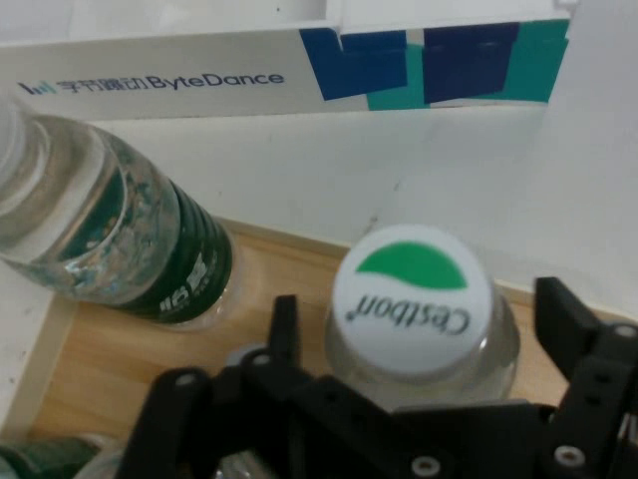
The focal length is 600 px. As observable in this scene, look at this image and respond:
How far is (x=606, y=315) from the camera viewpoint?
28.8 cm

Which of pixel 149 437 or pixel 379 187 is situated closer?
pixel 149 437

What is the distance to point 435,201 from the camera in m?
0.327

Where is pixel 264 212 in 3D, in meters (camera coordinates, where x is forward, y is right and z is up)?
(0.344, -0.031, 0.015)

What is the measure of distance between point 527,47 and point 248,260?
175 millimetres

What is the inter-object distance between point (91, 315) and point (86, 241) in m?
0.157

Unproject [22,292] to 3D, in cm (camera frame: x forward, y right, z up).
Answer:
(35.7, -17.4, -3.2)

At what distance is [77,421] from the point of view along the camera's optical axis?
0.324 metres

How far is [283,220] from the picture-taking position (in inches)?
13.42

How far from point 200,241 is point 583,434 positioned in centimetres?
18.5

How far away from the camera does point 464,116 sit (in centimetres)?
33.8

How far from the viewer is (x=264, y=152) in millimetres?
355

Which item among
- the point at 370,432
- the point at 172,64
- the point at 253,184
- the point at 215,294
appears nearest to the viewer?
the point at 370,432

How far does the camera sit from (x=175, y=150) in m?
0.365

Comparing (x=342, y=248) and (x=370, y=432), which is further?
(x=342, y=248)

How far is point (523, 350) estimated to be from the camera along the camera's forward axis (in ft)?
0.963

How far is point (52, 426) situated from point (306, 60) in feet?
0.771
